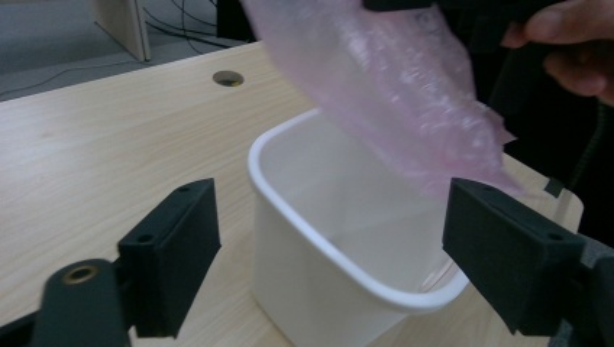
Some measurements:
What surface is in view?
a light wood tabletop
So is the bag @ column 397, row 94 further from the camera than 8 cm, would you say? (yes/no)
Yes
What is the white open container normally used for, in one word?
storage
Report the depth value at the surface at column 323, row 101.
Approx. 18.5 cm
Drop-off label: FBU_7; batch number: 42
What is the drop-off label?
The drop-off label is FBU_7.
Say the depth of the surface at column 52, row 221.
Approx. 28.2 cm
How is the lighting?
dim and fairly even
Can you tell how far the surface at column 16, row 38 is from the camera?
Approx. 160.6 cm
